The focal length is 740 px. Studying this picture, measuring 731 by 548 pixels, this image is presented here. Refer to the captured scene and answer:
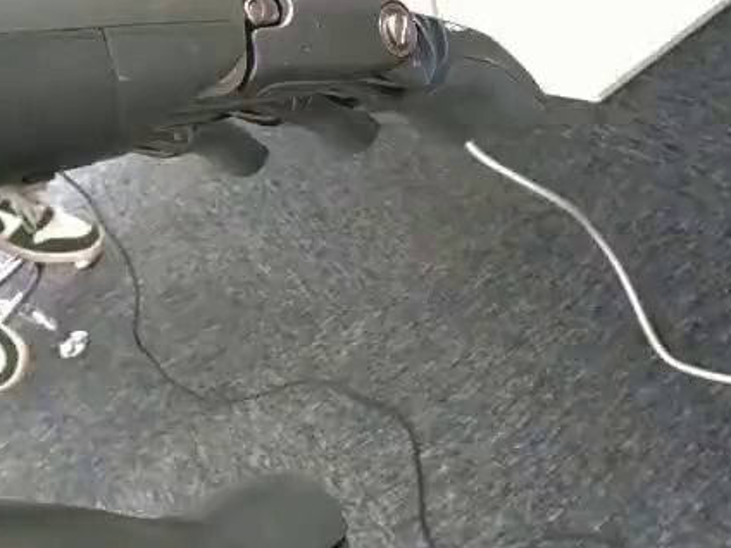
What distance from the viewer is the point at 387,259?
3.426 feet

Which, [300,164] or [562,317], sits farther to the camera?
[300,164]

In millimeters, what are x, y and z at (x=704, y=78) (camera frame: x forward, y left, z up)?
(1085, -492, 284)

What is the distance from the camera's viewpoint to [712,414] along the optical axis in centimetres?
72.2

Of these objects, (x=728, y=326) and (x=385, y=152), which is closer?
(x=728, y=326)

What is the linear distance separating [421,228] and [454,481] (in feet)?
1.372

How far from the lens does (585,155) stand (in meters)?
1.061

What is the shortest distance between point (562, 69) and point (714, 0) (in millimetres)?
255

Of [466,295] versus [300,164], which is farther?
[300,164]

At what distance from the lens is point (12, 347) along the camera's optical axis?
44.38 inches

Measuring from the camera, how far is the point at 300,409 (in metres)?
0.896

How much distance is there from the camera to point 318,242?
3.687 ft

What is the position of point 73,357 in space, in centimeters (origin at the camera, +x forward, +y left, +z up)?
(111.0, 44.4, -12.7)

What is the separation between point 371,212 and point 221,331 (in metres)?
0.289

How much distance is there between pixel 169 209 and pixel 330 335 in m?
0.511

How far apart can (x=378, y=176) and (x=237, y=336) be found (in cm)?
35.9

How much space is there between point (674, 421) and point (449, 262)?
1.210 ft

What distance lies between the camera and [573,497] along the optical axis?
0.707 metres

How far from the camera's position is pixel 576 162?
1.054 meters

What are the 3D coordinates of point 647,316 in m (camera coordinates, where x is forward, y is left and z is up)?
(0.829, -0.315, -0.048)

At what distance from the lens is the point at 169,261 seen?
1214mm
